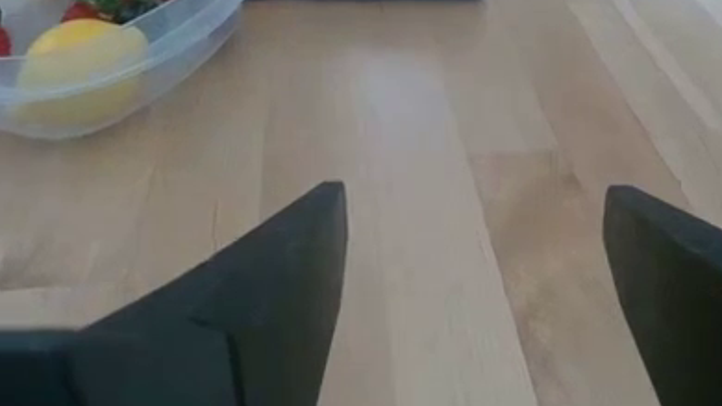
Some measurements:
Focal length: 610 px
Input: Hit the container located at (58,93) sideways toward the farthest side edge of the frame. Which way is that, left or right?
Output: right
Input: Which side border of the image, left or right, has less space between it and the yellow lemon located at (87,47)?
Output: left
